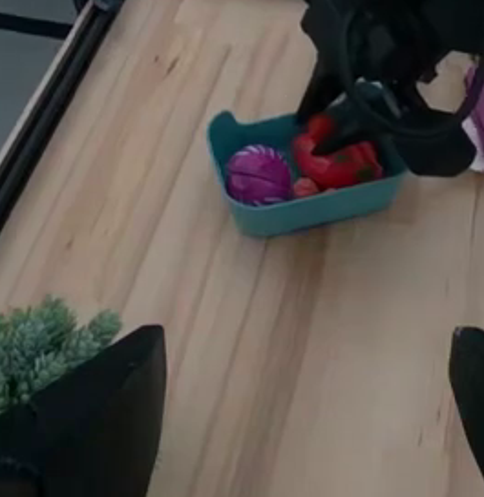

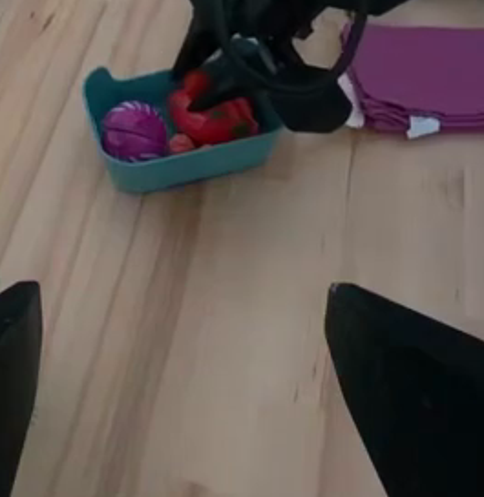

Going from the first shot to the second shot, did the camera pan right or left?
Right.

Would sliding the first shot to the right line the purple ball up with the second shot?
No.

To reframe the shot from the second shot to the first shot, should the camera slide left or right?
Left.

